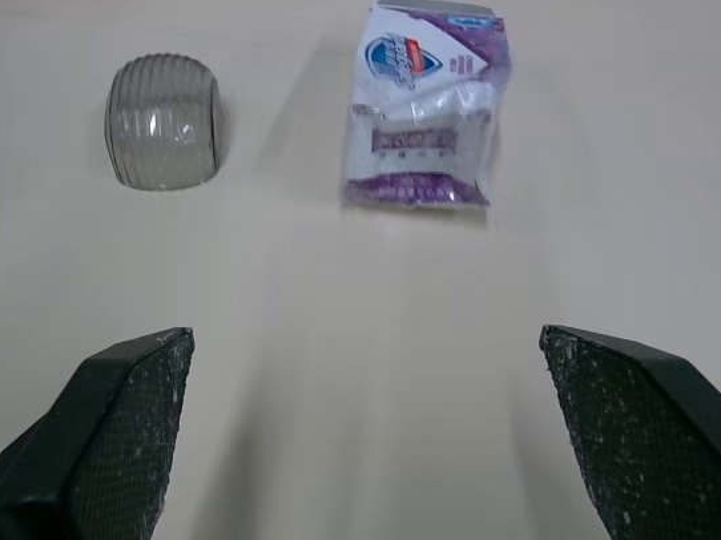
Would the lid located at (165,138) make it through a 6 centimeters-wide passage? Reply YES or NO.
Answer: YES
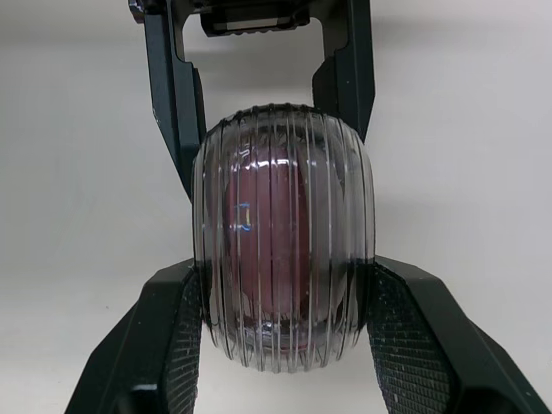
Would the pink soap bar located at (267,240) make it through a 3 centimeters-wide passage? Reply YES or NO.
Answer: YES
